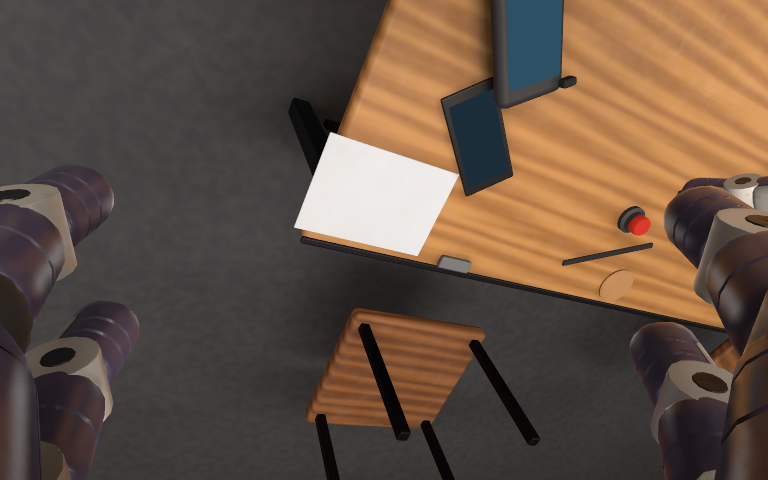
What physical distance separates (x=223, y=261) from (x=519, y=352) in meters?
1.551

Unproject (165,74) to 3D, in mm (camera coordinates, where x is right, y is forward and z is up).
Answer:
(-627, 1434, 475)

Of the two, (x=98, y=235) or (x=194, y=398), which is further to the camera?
(x=194, y=398)

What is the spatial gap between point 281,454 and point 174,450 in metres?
0.496

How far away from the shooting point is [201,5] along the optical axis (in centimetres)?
137.0

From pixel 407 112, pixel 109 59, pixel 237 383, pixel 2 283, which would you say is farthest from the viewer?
pixel 237 383

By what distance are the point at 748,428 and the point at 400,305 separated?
2.088m

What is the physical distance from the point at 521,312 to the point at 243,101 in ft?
5.203

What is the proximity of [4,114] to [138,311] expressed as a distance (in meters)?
0.761

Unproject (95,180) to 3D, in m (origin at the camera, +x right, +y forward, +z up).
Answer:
(-0.105, 0.182, 0.022)

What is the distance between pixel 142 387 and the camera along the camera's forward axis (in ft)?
6.544

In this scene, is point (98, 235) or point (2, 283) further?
point (98, 235)

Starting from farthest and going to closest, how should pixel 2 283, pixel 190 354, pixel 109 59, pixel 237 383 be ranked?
pixel 237 383
pixel 190 354
pixel 109 59
pixel 2 283

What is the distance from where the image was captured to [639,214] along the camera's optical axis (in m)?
1.174

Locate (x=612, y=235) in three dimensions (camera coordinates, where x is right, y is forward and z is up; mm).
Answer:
(557, 1217, 11)

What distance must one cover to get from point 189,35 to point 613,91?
1115mm

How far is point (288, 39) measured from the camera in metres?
1.476

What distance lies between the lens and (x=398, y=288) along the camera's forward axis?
2097mm

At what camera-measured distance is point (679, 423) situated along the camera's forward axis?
15.9 centimetres

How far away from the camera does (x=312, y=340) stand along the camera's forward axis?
211.5 centimetres

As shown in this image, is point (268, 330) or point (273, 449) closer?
point (268, 330)

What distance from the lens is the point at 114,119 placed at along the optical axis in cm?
145.8

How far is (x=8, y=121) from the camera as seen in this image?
4.548 feet
